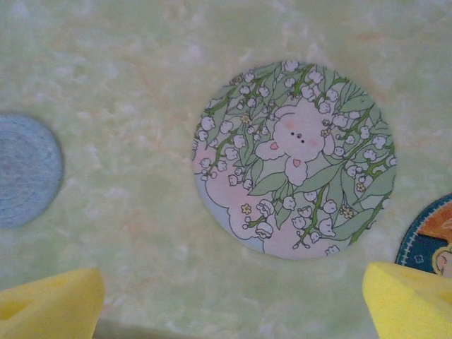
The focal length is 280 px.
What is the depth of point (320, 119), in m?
0.252
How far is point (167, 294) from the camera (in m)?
0.235
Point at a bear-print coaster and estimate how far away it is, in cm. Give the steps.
Pixel: (294, 158)
Edges: (212, 97), (374, 220)
Size in pixels = √((374 − 212)² + (220 − 97)²) = 203 px
True size ≈ 18.1 cm
Distance = focal length × true size / size in pixels = 280 × 18.1 / 203 = 25.0 cm
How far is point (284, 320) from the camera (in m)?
0.230
